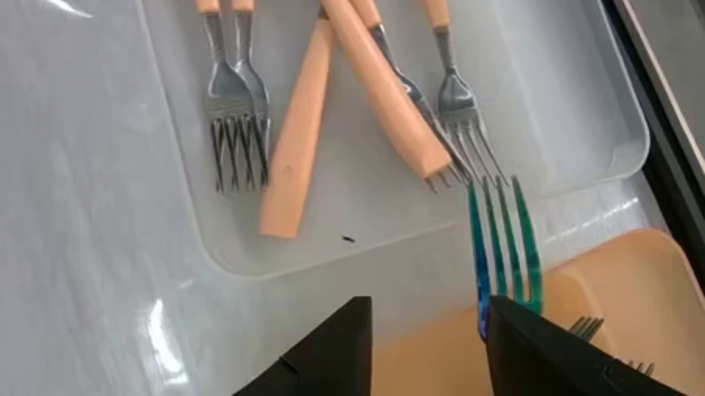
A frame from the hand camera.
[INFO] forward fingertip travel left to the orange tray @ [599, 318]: 134mm
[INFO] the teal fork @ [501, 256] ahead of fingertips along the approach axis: 82mm
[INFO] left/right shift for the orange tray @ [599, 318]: right by 95mm
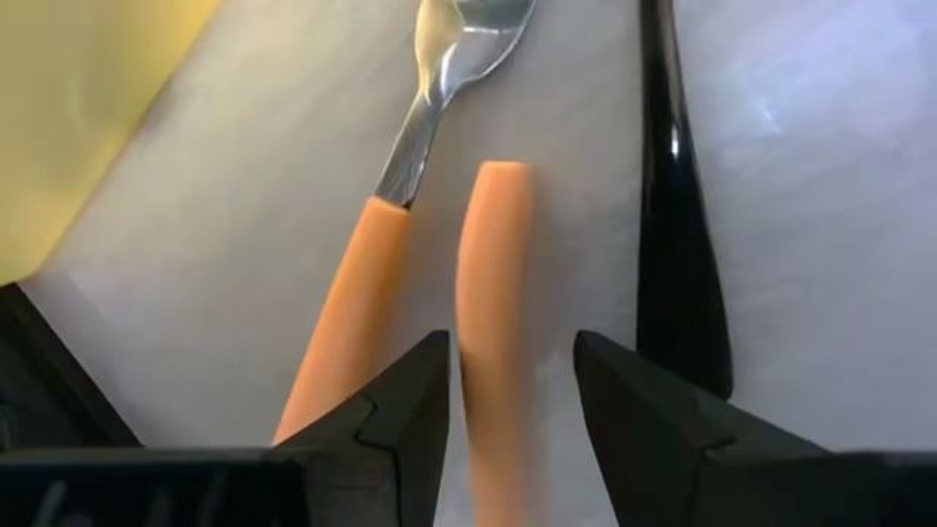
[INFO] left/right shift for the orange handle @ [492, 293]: left by 6mm
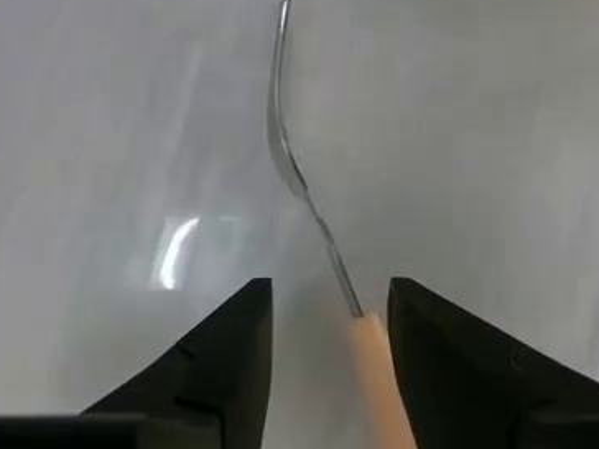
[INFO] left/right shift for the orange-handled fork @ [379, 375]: right by 15mm
